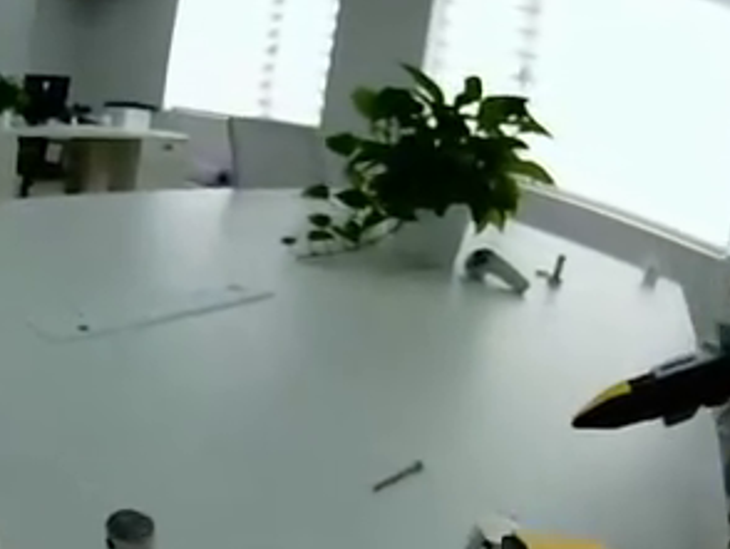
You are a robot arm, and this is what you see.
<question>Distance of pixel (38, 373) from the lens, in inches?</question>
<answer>13.4</answer>
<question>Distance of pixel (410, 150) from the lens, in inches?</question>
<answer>35.4</answer>
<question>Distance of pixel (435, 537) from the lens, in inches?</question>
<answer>11.5</answer>
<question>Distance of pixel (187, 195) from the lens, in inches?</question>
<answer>45.5</answer>
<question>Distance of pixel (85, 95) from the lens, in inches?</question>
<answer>178.5</answer>
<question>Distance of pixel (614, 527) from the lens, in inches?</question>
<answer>13.1</answer>
